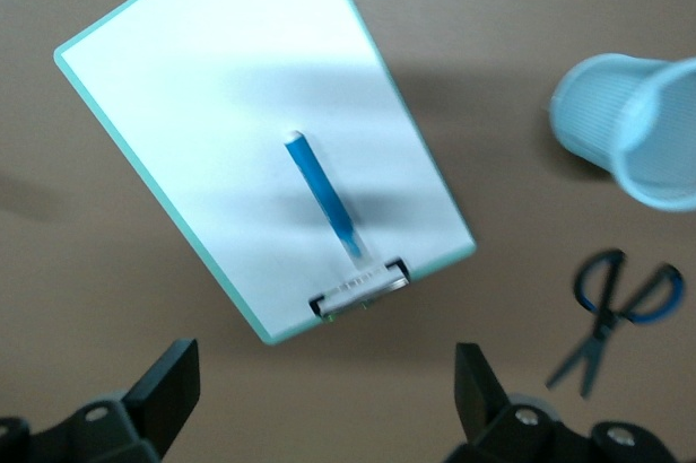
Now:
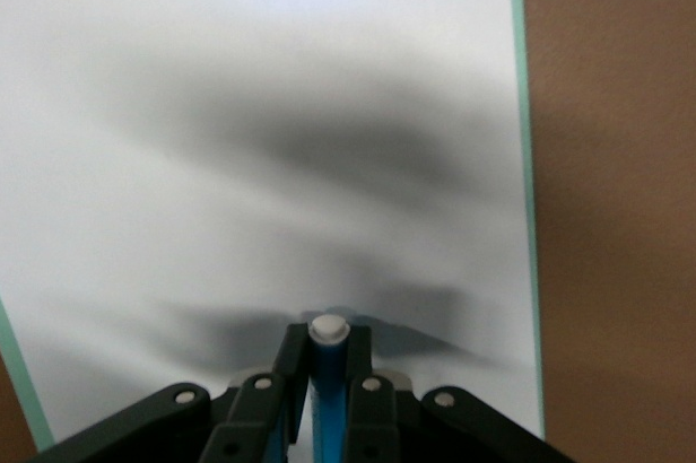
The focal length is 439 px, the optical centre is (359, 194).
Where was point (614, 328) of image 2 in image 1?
[433, 76]
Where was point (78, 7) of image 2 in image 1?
[137, 20]
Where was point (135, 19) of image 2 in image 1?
[162, 16]
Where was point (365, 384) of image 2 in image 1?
on the gripper
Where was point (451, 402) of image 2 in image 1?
on the gripper
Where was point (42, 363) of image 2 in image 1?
[180, 200]
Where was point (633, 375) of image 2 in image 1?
[454, 97]
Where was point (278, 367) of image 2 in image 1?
on the gripper
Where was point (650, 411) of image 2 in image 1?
[471, 113]
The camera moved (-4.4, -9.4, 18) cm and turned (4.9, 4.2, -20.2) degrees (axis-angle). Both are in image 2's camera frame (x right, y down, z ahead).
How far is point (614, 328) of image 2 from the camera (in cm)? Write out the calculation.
Match in image 1: (433, 76)
Lens distortion: small
Without the rotation = (433, 76) rotated by (-4.9, -4.2, 20.2) degrees = (429, 142)
Disparity in y = 142 - 328 = -186 px
Pixels from centre = 142 - 194 = -52 px
Depth = (focal length * move down - pixels from centre * move ahead) / disparity = (439 * (-9.4) - (-52) * 18) / (-186) = (-4126.6 - (-936)) / (-186) = -3190.6 / (-186) = 17.2 cm
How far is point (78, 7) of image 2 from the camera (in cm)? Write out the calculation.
Match in image 1: (137, 20)
Lens distortion: small
Without the rotation = (137, 20) rotated by (-4.9, -4.2, 20.2) degrees = (173, -14)
Disparity in x = 173 - 78 = 95 px
Pixels from centre = 173 - 359 = -186 px
Depth = (focal length * move right - pixels from centre * move ahead) / disparity = (439 * (-4.4) - (-186) * 18) / 95 = (-1931.6 - (-3348)) / 95 = 1416.4 / 95 = 14.9 cm
